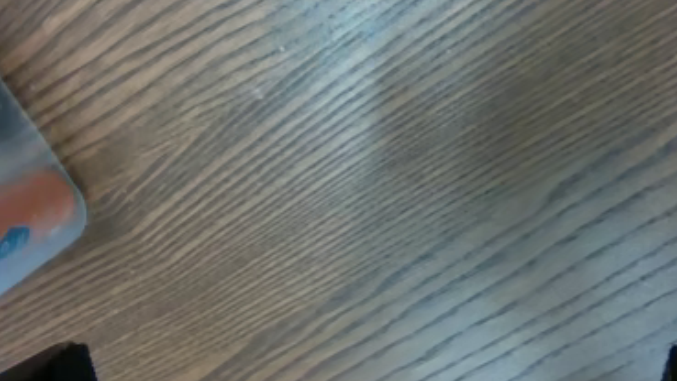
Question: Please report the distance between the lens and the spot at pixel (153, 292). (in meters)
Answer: 0.283

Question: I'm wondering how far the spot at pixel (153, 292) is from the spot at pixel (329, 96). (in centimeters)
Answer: 12.7

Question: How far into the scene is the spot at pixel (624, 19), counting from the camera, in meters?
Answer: 0.205

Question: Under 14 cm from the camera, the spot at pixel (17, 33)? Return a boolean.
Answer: false

